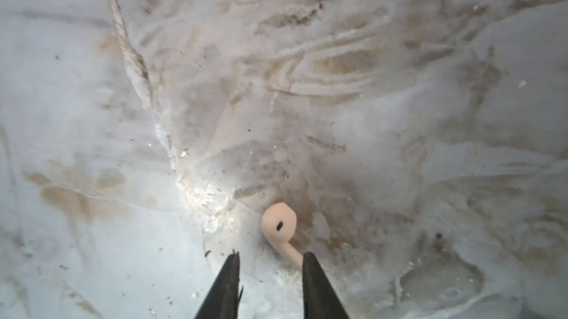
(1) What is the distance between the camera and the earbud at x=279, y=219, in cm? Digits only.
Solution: 11.1
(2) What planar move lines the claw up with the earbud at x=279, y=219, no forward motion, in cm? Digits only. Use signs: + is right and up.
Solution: (0.5, 0.3)
